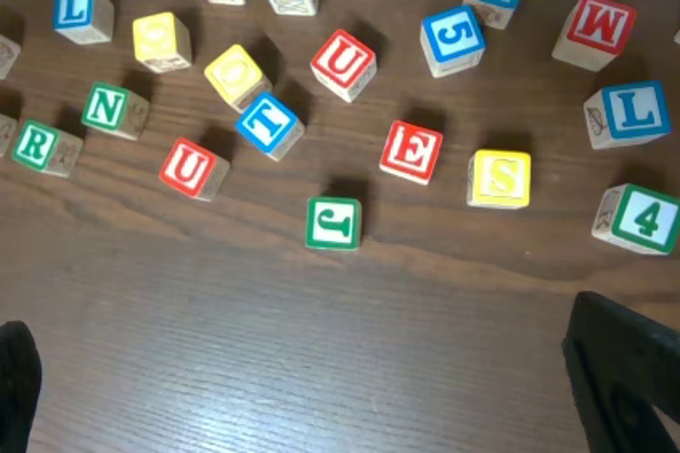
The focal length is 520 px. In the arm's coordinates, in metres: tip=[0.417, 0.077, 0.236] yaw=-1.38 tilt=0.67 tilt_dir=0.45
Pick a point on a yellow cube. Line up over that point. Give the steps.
Yellow cube: at (500, 169)
Spot straight below the gripper: (364, 297)
Gap right in the image ~ 0.080 m
Gap up in the image ~ 0.072 m
Image right, in the arm's axes = (cos(yaw), sin(yaw)) = (cos(-1.38), sin(-1.38)) = (0.190, -0.982)
Image up, in the arm's axes = (-sin(yaw), cos(yaw)) = (0.982, 0.190)
Move = gap right * image right + gap up * image up = 0.080 * (0.190, -0.982) + 0.072 * (0.982, 0.190) = (0.086, -0.065) m
Target = tip + move = (0.417, 0.077) + (0.086, -0.065) = (0.503, 0.012) m
Distance to move = sqrt(0.086**2 + (-0.065)**2) = 0.108 m
Lined up before moving (within 0.02 m)? 0.108 >= 0.02, so no
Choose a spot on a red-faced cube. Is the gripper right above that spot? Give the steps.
Red-faced cube: at (410, 146)
Spot straight below the gripper: (364, 297)
Gap right in the image ~ 0.031 m
Gap up in the image ~ 0.088 m
Image right, in the arm's axes = (cos(yaw), sin(yaw)) = (cos(-1.38), sin(-1.38)) = (0.190, -0.982)
Image up, in the arm's axes = (-sin(yaw), cos(yaw)) = (0.982, 0.190)
Move = gap right * image right + gap up * image up = 0.031 * (0.190, -0.982) + 0.088 * (0.982, 0.190) = (0.092, -0.014) m
Target = tip + move = (0.417, 0.077) + (0.092, -0.014) = (0.509, 0.063) m
Distance to move = sqrt(0.092**2 + (-0.014)**2) = 0.093 m
Lined up (within 0.02 m)? 0.093 >= 0.02, so no
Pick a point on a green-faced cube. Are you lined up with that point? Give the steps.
Green-faced cube: at (335, 212)
Spot straight below the gripper: (364, 297)
Gap right in the image ~ -0.014 m
Gap up in the image ~ 0.050 m
Image right, in the arm's axes = (cos(yaw), sin(yaw)) = (cos(-1.38), sin(-1.38)) = (0.190, -0.982)
Image up, in the arm's axes = (-sin(yaw), cos(yaw)) = (0.982, 0.190)
Move = gap right * image right + gap up * image up = -0.014 * (0.190, -0.982) + 0.050 * (0.982, 0.190) = (0.046, 0.023) m
Target = tip + move = (0.417, 0.077) + (0.046, 0.023) = (0.463, 0.100) m
Distance to move = sqrt(0.046**2 + 0.023**2) = 0.051 m
Lined up (within 0.02 m)? 0.051 >= 0.02, so no
